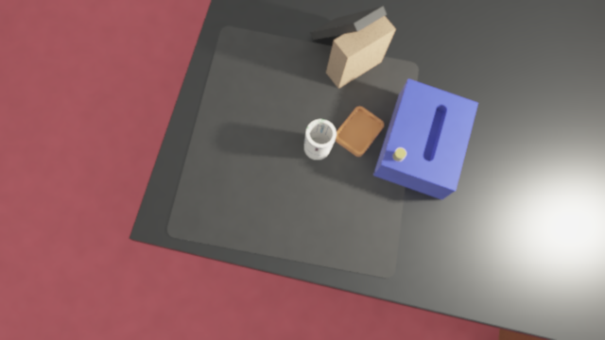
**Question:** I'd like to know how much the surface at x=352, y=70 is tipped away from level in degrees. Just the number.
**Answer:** 90

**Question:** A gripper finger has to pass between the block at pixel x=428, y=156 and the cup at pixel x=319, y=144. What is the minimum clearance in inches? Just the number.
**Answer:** 3.6

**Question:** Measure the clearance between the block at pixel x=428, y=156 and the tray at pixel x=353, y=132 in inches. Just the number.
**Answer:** 0.4

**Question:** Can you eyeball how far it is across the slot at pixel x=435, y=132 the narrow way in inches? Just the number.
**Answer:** 0.8

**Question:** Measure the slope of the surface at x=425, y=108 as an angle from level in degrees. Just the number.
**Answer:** 0

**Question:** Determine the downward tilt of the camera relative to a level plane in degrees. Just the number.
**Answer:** 72

